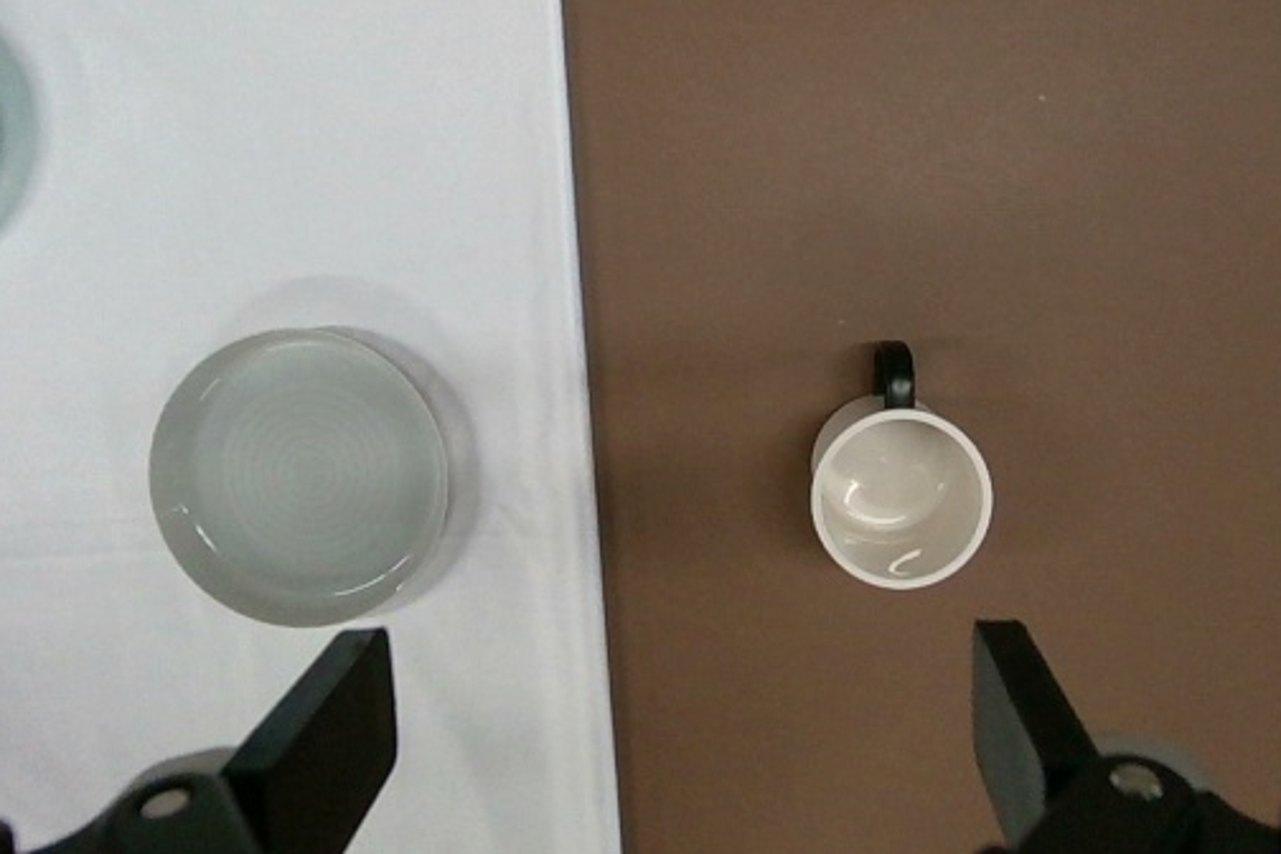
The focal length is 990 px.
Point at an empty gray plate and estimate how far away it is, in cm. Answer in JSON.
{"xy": [301, 474], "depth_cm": 60.2}
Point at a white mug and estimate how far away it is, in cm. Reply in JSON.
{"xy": [895, 494], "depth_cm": 59.0}
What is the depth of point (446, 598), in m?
0.608
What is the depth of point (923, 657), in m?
0.603
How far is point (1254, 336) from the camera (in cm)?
58.3
